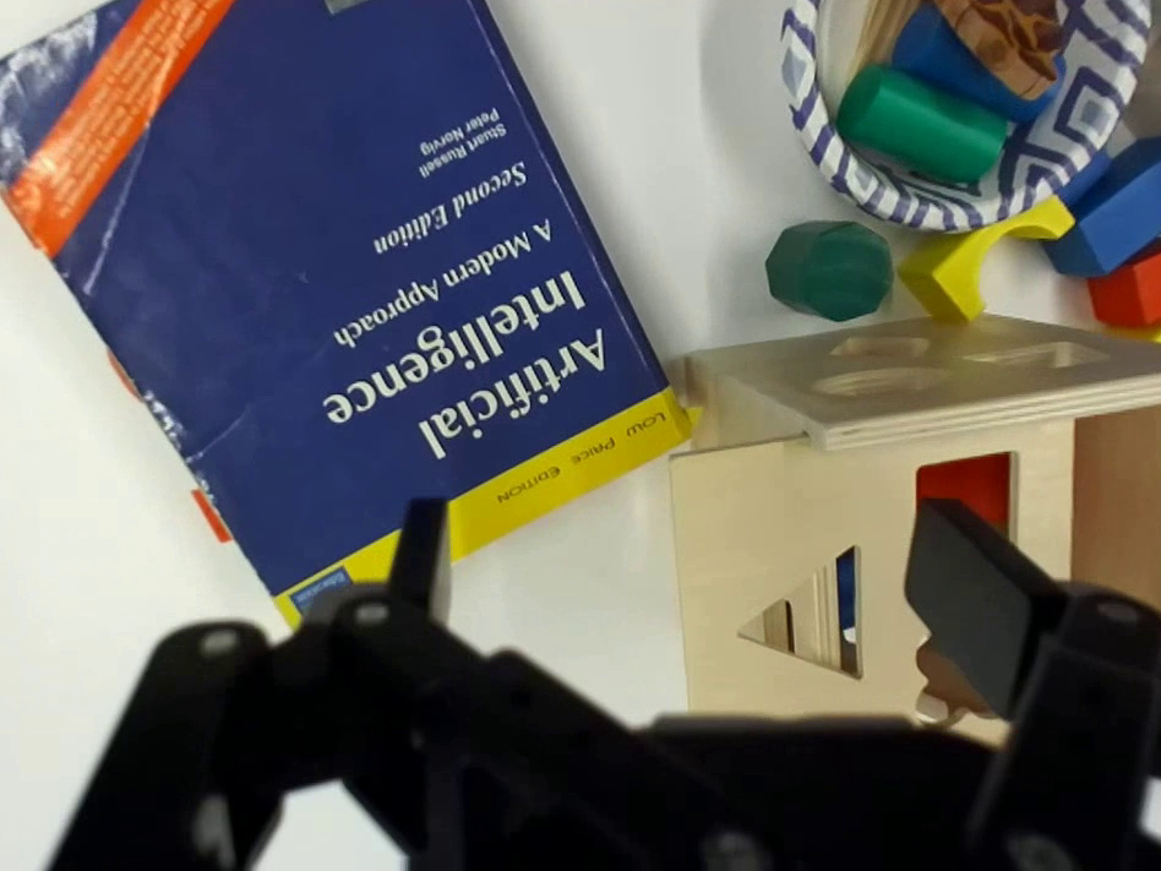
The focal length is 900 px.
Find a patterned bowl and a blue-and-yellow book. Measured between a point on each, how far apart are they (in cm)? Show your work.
Patterned bowl: at (898, 201), depth ≈ 36.5 cm
Blue-and-yellow book: at (267, 150), depth ≈ 32.9 cm
Difference across the image ≈ 24.7 cm
Depth difference = 36.5 - 32.9 = 3.6 cm
Distance = √(difference across the image² + depth difference²) = √(24.7² + 3.6²) = 25.0 cm
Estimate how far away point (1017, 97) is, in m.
0.362
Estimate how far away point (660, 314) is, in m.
0.409
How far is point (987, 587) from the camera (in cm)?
13.7
